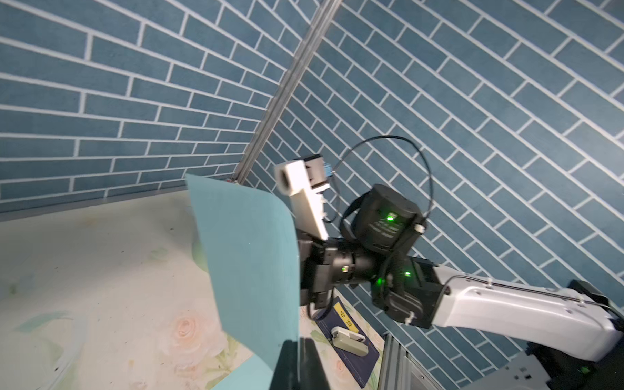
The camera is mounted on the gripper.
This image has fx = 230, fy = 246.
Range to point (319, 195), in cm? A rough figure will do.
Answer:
~24 cm
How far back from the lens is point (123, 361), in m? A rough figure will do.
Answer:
~0.31 m
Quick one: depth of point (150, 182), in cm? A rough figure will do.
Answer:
~56 cm
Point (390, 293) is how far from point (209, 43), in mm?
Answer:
~520 mm
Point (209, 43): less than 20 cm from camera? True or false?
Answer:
false
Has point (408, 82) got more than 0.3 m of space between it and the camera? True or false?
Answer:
true
